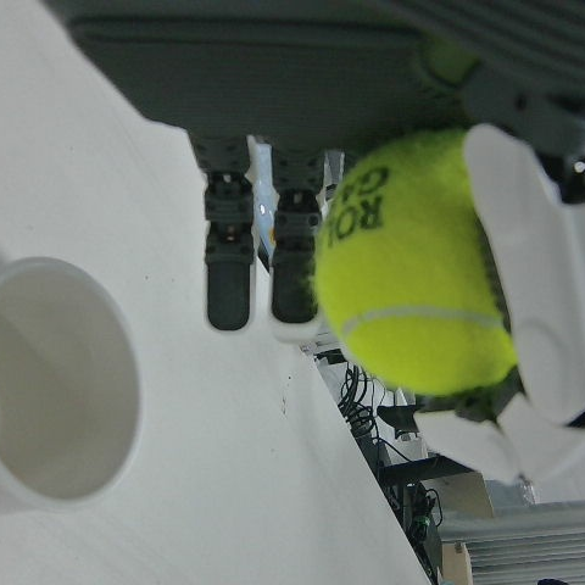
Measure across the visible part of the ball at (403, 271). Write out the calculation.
Physical span ≈ 4.8 cm
Edge pixels: (375, 152), (432, 394)
Apparent span = √((432 - 375)² + (394 - 152)²) = 249 px
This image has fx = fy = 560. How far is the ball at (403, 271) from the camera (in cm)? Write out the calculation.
Depth = focal length · physical span / apparent span = 560 · 4.8 / 249 = 10.8 cm
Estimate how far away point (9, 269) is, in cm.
19.8
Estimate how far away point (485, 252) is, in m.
0.098
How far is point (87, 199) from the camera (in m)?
0.385
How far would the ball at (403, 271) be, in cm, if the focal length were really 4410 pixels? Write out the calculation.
Depth = focal length · physical span / apparent span = 4410 · 4.8 / 249 = 85.0 cm
